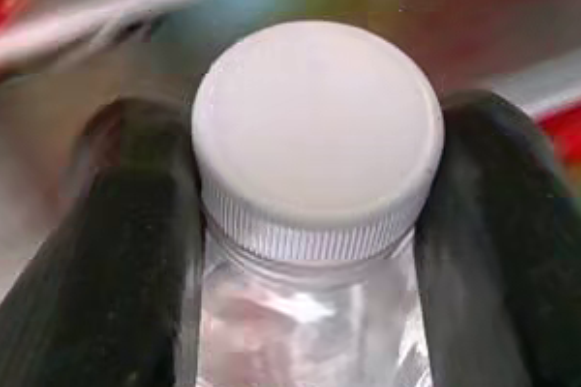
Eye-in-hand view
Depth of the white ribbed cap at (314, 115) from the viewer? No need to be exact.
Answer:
It's roughly 9 centimetres from the lens.
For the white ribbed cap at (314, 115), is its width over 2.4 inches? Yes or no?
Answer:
No
